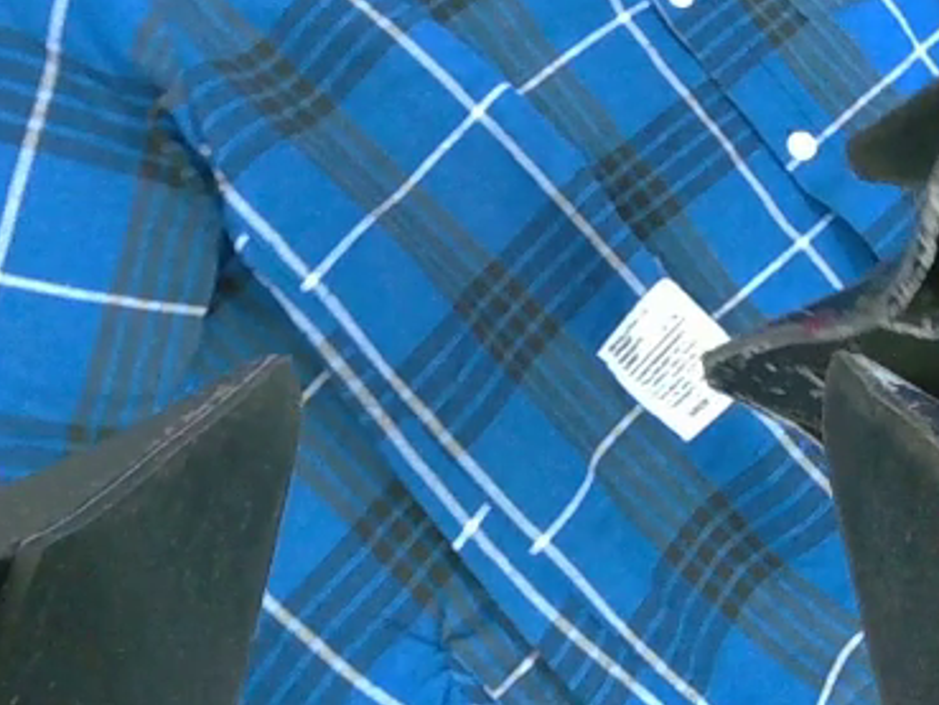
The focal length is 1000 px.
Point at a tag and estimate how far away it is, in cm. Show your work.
Location: (665, 355)
Edge pixels: (628, 314), (725, 411)
Size in pixels = sqrt((725 - 628)**2 + (411 - 314)**2) = 137 px
Actual size ~ 5.1 cm
Depth = focal length * actual size / size in pixels = 1000 * 5.1 / 137 = 37.2 cm
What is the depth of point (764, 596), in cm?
38.7
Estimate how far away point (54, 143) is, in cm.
33.9
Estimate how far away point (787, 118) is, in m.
0.44
